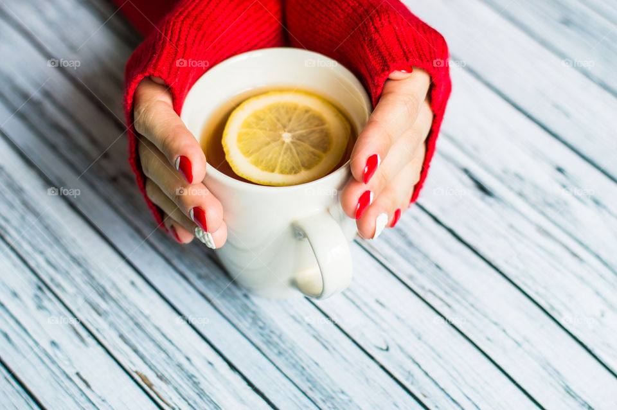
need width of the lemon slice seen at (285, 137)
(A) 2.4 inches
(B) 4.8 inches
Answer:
(A)
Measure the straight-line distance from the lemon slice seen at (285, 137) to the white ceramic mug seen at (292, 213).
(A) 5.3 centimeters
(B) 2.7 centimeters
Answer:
(A)
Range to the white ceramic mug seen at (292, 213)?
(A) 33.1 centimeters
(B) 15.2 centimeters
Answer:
(A)
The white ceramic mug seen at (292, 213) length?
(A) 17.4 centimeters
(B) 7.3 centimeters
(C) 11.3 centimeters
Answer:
(C)
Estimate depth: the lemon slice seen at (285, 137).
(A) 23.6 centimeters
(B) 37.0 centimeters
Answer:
(B)
